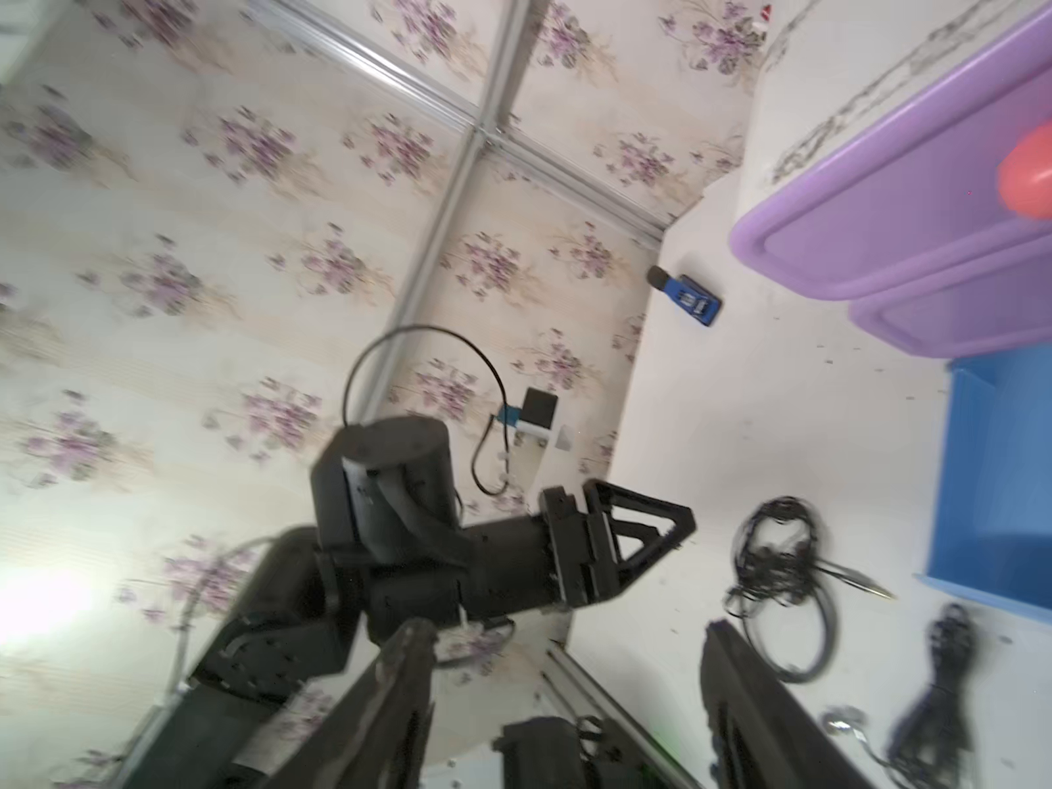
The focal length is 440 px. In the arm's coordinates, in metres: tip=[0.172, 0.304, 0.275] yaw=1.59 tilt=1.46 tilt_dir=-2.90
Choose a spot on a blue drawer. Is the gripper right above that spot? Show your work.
Blue drawer: at (1050, 478)
Where the gripper would land: right of the image
Gap right in the image ≈ 0.040 m (measured in the arm's xy plane; from this camera angle, the point appears left of the landing spot)
Gap up in the image ≈ 0.115 m
Image right, in the arm's axes = (cos(yaw), sin(yaw)) = (cos(1.59), sin(1.59)) = (-0.019, 1.000)
Image up, in the arm's axes = (-sin(yaw), cos(yaw)) = (-1.000, -0.019)
Move = gap right * image right + gap up * image up = 0.040 * (-0.019, 1.000) + 0.115 * (-1.000, -0.019) = (-0.116, 0.038) m
Target = tip + move = (0.172, 0.304) + (-0.116, 0.038) = (0.056, 0.342) m
Length of the move = sqrt((-0.116)^2 + 0.038^2) = 0.122 m
Lined up (within 0.02 m)? 0.122 >= 0.02, so no
